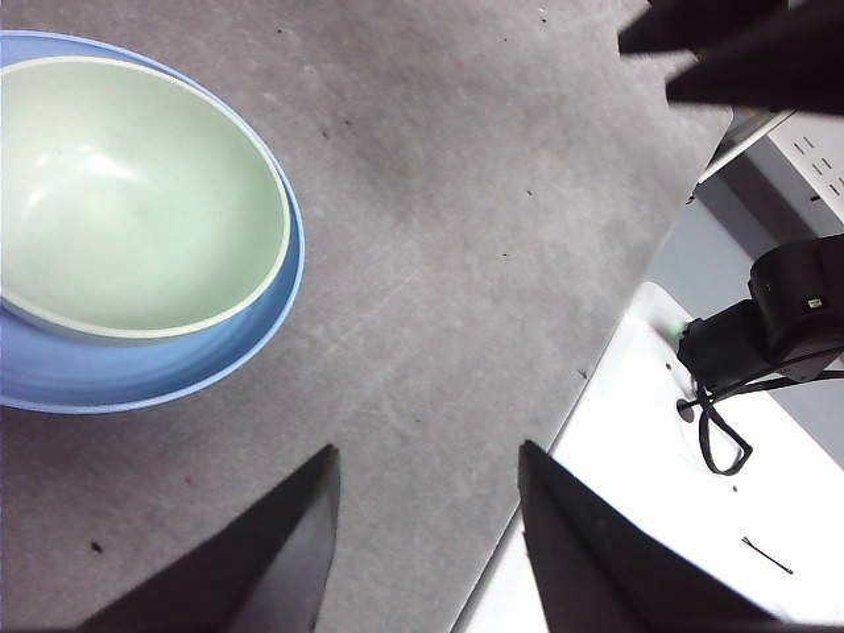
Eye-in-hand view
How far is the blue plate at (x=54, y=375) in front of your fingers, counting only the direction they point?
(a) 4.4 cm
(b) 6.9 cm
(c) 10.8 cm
c
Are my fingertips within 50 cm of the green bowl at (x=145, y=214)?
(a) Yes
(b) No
a
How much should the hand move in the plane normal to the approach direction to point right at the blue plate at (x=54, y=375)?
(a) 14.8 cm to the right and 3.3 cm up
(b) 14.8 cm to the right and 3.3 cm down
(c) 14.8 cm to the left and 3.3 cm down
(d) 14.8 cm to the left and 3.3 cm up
c
